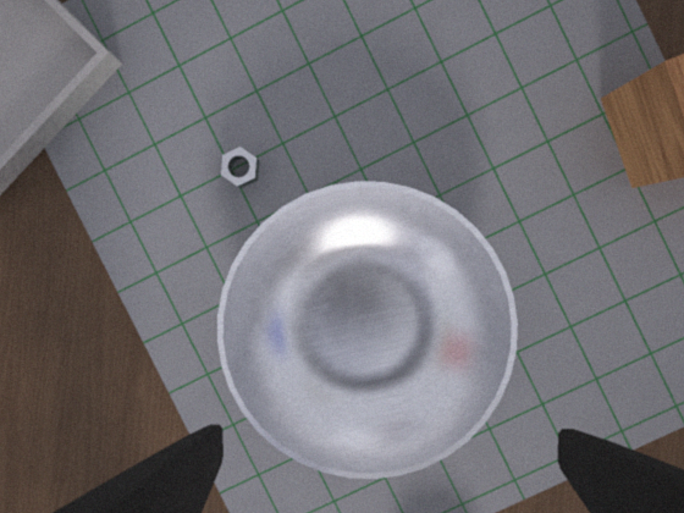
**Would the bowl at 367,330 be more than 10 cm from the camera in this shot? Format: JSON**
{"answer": true}

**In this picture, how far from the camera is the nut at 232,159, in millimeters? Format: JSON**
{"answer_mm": 269}

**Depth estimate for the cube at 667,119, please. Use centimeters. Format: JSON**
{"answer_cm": 23.1}

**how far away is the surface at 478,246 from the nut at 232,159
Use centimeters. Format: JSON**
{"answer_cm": 14.2}

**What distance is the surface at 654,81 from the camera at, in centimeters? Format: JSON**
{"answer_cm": 23.1}

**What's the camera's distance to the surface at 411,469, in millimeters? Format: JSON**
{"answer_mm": 239}

